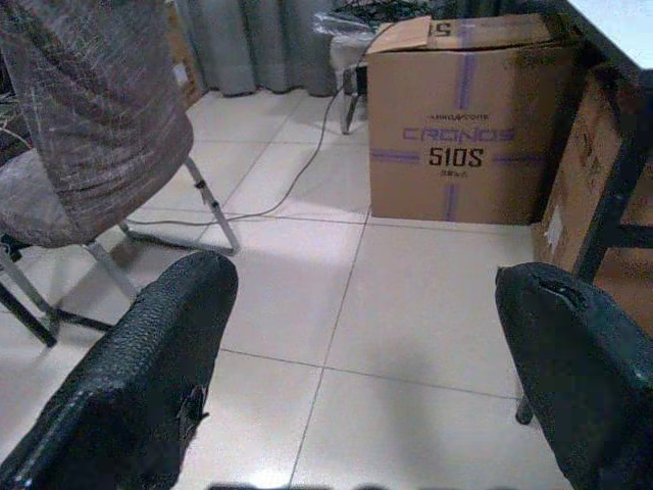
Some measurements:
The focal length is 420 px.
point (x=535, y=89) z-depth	97.3 centimeters.
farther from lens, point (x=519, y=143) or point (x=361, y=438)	Point (x=519, y=143).
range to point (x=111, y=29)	68.7 centimeters.
